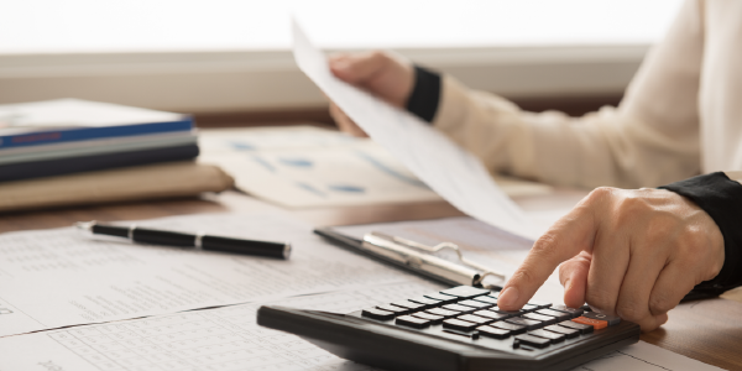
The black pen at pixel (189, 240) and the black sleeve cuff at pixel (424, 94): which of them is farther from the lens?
The black sleeve cuff is further away.
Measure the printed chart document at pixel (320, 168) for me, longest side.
About 30.4 cm.
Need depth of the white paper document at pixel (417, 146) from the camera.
Depth: 85.3 cm.
